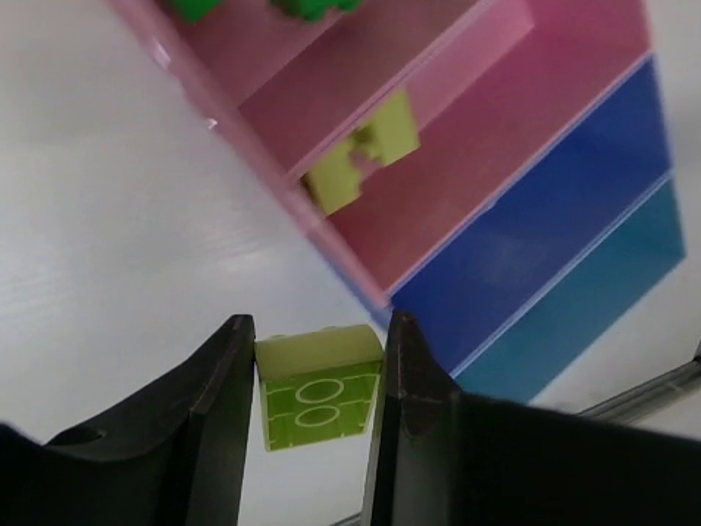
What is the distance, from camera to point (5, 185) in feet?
0.704

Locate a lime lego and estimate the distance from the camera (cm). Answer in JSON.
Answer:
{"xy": [319, 387], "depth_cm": 12.9}

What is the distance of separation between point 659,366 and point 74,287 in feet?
1.792

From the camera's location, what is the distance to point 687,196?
465mm

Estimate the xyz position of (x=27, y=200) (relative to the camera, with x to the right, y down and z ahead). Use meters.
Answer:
(-0.129, -0.025, 0.221)

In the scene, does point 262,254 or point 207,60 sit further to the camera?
point 262,254

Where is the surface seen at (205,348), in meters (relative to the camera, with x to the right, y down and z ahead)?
(-0.029, 0.017, 0.115)

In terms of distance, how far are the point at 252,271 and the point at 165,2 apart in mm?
130

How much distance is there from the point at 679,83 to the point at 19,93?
1.301ft

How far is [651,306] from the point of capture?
51.8 cm

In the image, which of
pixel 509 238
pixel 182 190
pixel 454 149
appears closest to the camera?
pixel 182 190

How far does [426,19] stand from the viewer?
21.4 centimetres

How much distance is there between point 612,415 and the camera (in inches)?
22.06

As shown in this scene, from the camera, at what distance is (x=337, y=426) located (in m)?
0.144

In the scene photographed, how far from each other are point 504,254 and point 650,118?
9.6 cm

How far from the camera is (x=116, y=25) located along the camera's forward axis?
211mm

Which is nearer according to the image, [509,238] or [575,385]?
[509,238]

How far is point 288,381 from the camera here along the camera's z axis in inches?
4.96
